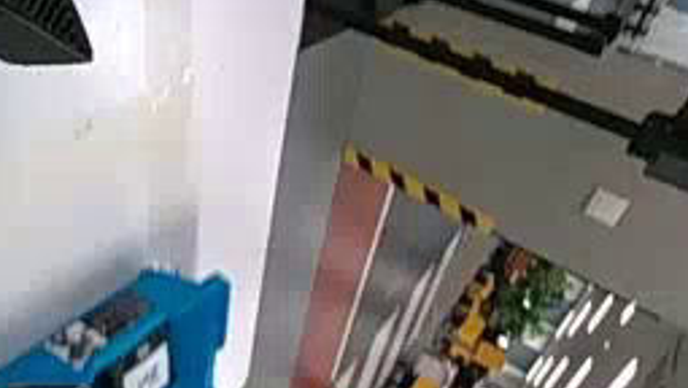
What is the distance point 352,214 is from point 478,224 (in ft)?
3.179

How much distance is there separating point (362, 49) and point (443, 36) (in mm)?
342

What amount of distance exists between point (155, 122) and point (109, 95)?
5.9 cm

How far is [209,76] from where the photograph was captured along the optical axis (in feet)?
1.640

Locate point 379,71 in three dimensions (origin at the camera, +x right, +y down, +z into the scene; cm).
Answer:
(14.8, -53.9, 262.6)

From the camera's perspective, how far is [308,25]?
2.115 meters

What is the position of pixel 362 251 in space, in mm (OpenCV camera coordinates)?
(121, 403, 4032)

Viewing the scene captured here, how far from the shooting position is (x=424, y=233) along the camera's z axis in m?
5.453

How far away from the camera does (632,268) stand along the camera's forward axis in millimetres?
2396

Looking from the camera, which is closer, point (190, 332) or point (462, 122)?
point (190, 332)

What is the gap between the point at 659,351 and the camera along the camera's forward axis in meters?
6.244

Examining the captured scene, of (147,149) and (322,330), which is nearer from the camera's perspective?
(147,149)

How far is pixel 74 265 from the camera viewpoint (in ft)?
1.496

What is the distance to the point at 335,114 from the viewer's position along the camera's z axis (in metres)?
2.637

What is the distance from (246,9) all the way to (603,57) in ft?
8.133

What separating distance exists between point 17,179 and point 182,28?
0.166 m

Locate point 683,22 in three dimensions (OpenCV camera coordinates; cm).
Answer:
(541.0, -273.2, 986.3)

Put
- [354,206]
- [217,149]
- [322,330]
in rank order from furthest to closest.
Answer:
[322,330] → [354,206] → [217,149]

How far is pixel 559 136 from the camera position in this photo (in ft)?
7.683

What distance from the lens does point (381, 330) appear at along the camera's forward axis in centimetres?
587.9

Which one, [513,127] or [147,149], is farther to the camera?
[513,127]

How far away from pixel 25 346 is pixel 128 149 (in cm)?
18.0

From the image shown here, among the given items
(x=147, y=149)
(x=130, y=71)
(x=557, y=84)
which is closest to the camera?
(x=130, y=71)
